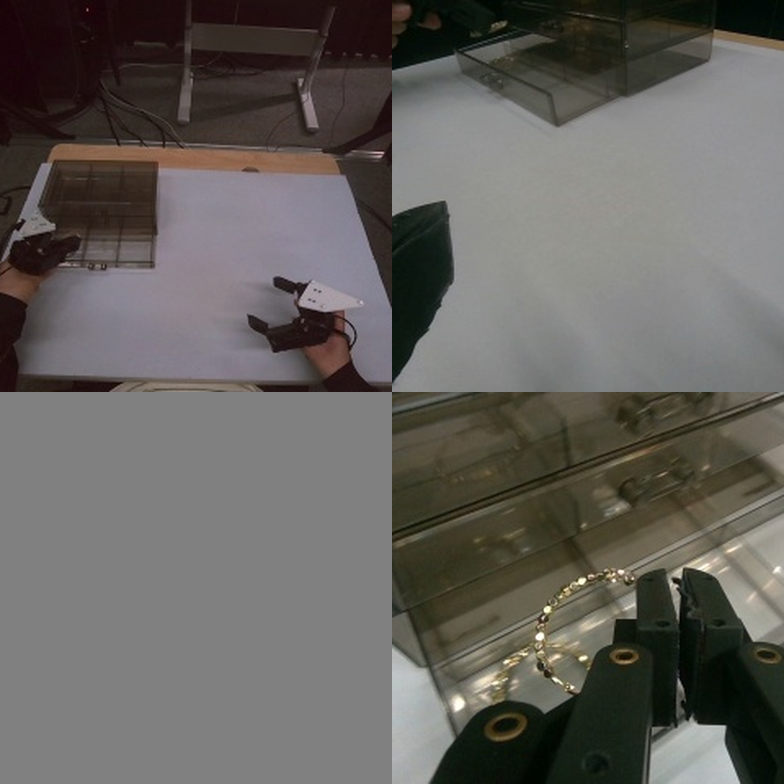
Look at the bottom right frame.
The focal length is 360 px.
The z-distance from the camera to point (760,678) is 6.1 centimeters.
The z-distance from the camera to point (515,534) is 13.5 centimeters.
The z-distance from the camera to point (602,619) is 17.2 centimeters.
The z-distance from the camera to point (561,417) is 11.0 centimeters.
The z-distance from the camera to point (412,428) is 9.6 centimeters.
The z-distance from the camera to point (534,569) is 19.0 centimeters.
